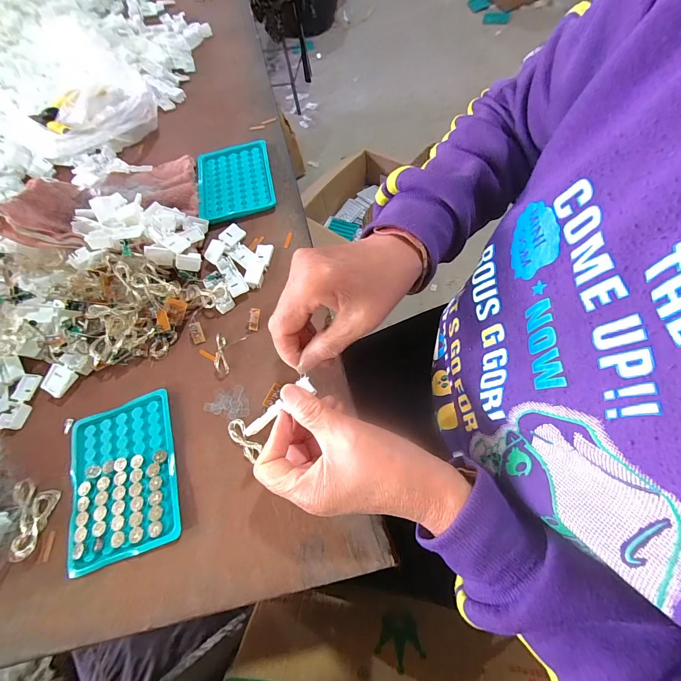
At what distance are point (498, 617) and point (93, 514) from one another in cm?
31.3

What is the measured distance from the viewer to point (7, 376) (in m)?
0.347

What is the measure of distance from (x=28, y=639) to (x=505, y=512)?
371 millimetres

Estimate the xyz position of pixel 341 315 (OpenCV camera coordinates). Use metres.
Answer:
(0.000, -0.016, 0.216)

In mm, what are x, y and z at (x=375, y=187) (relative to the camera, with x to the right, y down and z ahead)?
(143, -621, 1338)

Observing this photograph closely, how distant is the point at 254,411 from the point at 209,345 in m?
0.090

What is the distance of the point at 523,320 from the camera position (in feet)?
0.689

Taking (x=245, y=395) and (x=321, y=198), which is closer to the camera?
(x=245, y=395)

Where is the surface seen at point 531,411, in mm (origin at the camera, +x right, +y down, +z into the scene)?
(107, 40, 185)

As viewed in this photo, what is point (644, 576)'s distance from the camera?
144 millimetres

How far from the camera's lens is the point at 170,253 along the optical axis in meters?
0.356

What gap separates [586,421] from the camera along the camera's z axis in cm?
15.8

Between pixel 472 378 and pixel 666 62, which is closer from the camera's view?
pixel 666 62

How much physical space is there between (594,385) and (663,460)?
41 mm

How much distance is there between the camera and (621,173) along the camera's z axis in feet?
0.523

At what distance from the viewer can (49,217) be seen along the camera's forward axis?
0.356 m

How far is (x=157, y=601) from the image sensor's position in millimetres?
254

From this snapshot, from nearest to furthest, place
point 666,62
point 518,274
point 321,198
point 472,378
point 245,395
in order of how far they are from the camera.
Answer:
point 666,62 → point 518,274 → point 472,378 → point 245,395 → point 321,198

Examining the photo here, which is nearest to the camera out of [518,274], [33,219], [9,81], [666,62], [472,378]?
[666,62]

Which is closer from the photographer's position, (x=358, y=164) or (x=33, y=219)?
(x=33, y=219)

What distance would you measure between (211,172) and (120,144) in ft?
0.595

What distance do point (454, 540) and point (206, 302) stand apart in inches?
11.93

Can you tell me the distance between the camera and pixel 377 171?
133.0 cm
